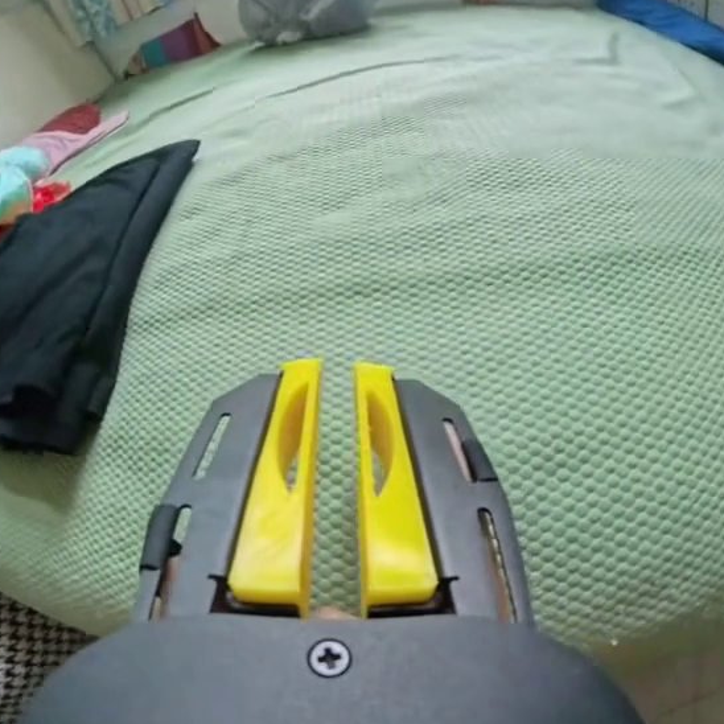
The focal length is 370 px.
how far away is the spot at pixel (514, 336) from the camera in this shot About 19.7 centimeters.
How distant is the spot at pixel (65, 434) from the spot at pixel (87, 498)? About 4.9 centimeters.
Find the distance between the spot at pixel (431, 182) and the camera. About 28.0 centimeters.
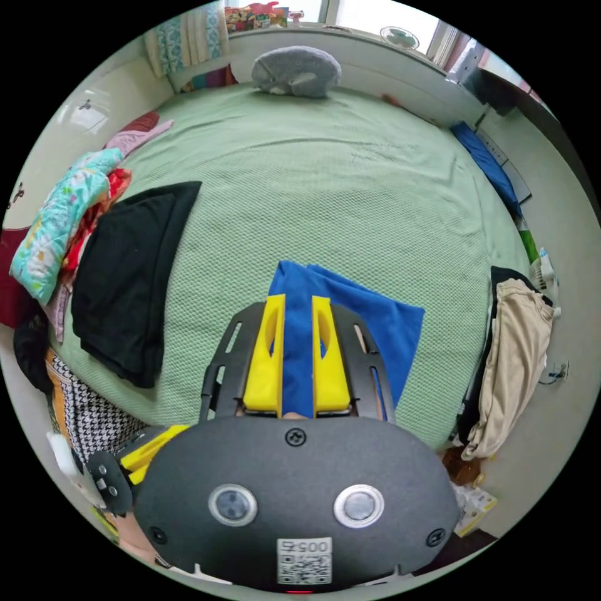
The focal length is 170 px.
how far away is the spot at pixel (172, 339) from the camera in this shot About 24.1 centimeters.
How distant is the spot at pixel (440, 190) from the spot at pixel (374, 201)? About 26.1 centimeters.
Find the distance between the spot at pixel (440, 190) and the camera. About 32.9 centimeters.
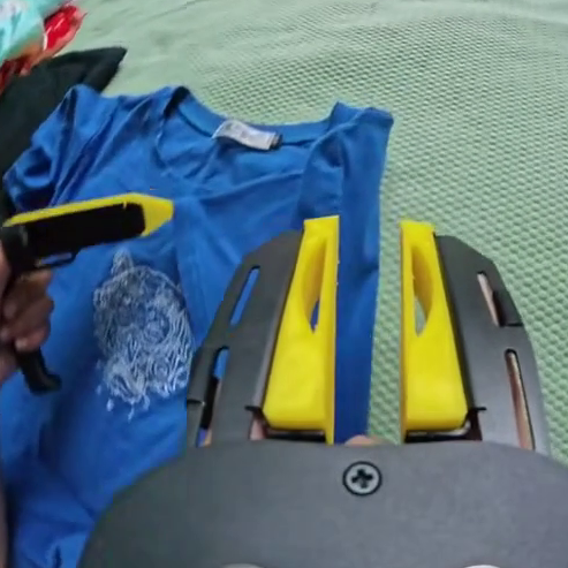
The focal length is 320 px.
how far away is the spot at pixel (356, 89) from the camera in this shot About 24.8 centimeters.
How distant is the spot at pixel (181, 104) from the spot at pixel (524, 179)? About 32.8 centimeters.
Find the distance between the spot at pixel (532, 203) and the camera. About 17.4 centimeters.
